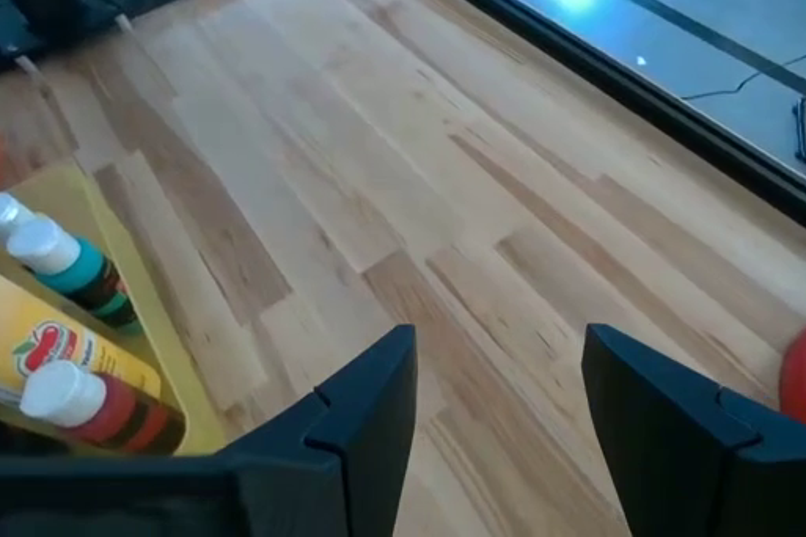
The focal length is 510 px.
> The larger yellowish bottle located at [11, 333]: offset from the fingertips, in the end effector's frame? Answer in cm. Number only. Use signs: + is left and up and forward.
[+21.6, -5.9, +10.6]
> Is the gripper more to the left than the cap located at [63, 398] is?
No
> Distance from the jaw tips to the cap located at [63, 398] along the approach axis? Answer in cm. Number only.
9.7
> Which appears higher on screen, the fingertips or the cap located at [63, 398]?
The fingertips
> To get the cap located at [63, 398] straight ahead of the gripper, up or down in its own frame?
down
